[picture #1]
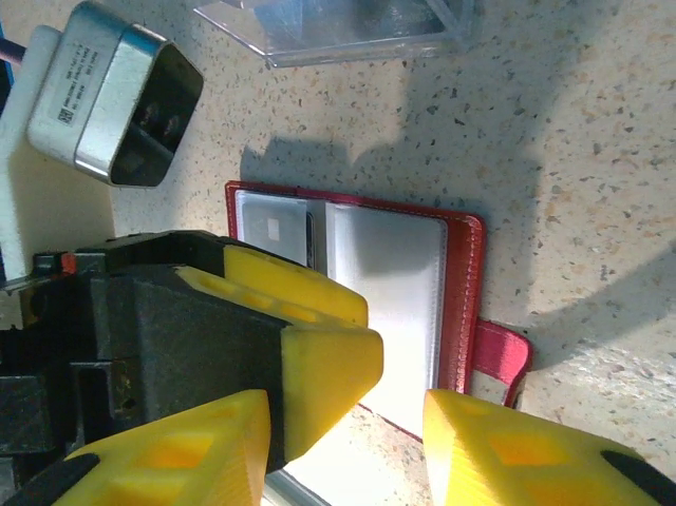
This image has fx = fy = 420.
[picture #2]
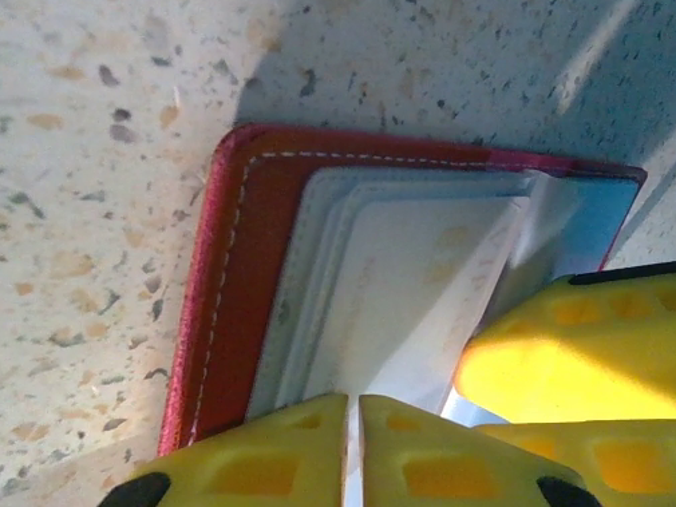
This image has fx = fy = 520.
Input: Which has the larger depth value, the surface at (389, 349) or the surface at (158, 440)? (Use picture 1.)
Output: the surface at (389, 349)
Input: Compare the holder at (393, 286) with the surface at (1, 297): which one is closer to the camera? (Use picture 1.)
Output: the surface at (1, 297)
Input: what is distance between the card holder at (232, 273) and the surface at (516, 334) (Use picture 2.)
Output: approximately 7.9 centimeters
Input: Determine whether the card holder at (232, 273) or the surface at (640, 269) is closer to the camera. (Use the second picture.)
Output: the card holder at (232, 273)
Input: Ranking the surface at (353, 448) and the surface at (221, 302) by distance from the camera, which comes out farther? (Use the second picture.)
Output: the surface at (353, 448)
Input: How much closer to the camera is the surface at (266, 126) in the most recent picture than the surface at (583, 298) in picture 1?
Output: 6.8 centimeters
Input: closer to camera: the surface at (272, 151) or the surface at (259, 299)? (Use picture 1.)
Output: the surface at (259, 299)
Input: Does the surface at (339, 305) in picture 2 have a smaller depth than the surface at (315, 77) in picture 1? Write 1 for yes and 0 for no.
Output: 1
